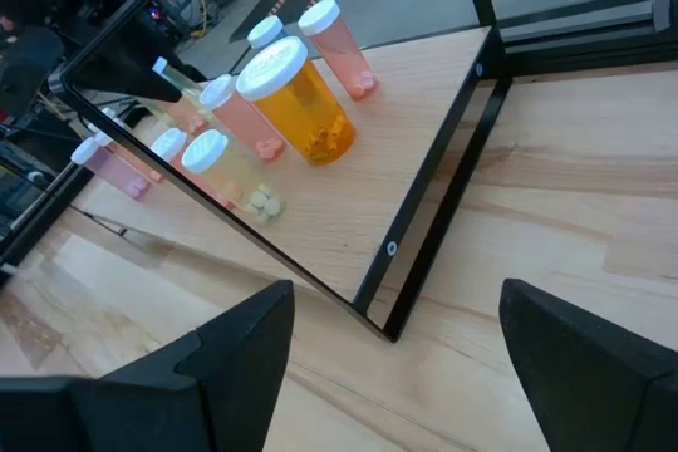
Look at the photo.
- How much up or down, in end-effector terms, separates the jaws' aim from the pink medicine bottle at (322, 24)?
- Up 7.9 centimeters
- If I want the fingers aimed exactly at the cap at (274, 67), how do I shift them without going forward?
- Left 4.9 centimeters, up 5.7 centimeters
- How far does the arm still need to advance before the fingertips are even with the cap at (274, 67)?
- 11.5 centimeters
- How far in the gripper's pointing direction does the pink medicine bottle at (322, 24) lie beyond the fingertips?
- 14.8 centimeters
